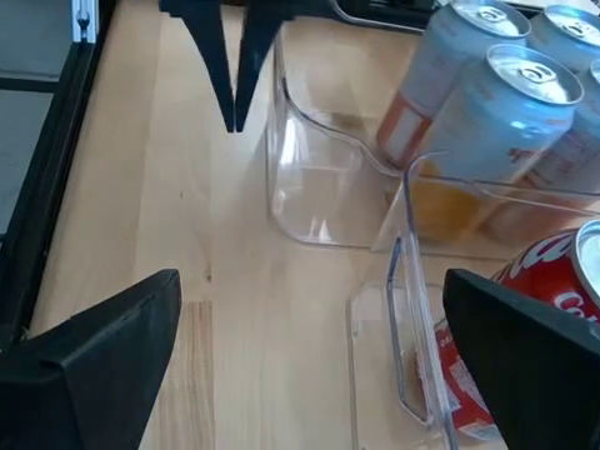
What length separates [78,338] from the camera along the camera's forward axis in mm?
67

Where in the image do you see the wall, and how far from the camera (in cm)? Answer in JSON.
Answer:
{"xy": [281, 139], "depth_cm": 35.1}

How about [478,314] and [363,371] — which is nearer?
[478,314]

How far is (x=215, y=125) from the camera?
0.343 metres

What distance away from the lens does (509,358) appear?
0.278 ft

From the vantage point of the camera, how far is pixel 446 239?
0.316 metres

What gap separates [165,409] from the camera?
207mm

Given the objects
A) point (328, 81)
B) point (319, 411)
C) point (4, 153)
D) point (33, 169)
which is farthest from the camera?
point (4, 153)

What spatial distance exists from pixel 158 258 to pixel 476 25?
0.254 meters

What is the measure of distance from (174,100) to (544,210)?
11.99 inches

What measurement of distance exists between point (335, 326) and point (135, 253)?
135 millimetres

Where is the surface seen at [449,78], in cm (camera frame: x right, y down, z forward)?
(10.2, -10.1, 28.6)

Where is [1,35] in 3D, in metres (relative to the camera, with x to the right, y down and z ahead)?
(-1.164, -0.739, 1.532)

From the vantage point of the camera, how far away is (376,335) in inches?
10.20

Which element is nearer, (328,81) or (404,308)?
(404,308)

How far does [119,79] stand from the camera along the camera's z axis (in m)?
0.357

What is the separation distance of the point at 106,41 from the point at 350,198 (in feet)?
0.924

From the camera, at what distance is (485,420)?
8.18 inches
